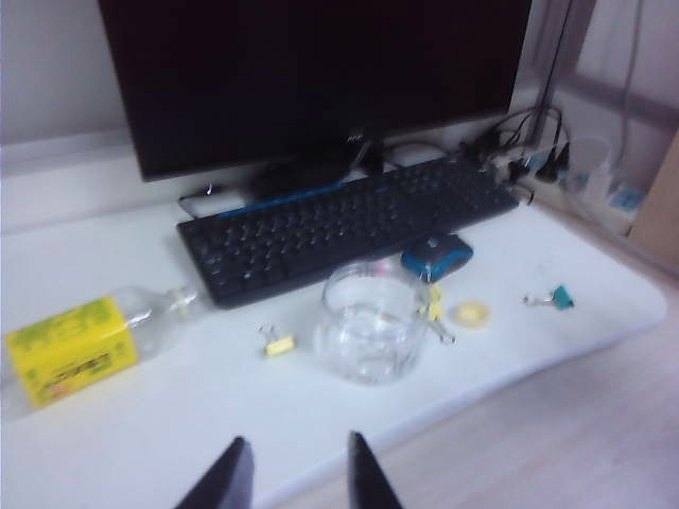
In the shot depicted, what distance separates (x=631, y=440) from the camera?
0.469 metres

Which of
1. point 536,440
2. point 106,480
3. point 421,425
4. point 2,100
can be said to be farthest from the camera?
point 2,100

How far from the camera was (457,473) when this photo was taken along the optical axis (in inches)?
17.17

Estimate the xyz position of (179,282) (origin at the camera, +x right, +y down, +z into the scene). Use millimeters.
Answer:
(-188, 30, 538)

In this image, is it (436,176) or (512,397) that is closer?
(512,397)

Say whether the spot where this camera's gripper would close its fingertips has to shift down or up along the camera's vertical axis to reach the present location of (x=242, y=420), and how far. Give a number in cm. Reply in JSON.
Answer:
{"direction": "down", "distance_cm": 10.0}

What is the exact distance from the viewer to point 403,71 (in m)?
0.635

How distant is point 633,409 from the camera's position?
498mm

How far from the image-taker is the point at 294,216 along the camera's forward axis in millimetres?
598

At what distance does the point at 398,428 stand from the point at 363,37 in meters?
0.446

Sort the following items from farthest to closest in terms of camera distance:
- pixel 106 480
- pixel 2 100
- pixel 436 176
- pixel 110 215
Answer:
1. pixel 436 176
2. pixel 110 215
3. pixel 2 100
4. pixel 106 480

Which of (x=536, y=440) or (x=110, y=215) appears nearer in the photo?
(x=536, y=440)

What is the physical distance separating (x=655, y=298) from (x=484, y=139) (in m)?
0.450

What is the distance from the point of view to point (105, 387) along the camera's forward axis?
1.391 feet

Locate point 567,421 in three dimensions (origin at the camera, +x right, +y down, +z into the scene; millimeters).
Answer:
(218, 165, 483)

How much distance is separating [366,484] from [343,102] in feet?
1.934

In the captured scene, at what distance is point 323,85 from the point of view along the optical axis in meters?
0.594

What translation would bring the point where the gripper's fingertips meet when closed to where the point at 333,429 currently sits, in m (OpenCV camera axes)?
(-0.003, 0.107, 0.305)

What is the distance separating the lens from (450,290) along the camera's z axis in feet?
1.791

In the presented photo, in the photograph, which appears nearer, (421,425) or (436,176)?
(421,425)

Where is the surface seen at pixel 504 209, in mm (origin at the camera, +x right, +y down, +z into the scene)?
(217, -65, 670)

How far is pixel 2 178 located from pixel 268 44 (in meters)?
0.351

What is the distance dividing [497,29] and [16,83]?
60.3 cm

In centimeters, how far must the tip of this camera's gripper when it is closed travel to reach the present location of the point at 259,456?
31.4

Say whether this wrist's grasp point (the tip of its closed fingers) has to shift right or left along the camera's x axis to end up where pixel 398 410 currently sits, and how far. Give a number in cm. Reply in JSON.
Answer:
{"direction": "right", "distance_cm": 5.2}

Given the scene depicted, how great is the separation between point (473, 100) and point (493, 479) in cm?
51.9

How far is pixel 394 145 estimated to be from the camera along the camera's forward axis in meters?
0.814
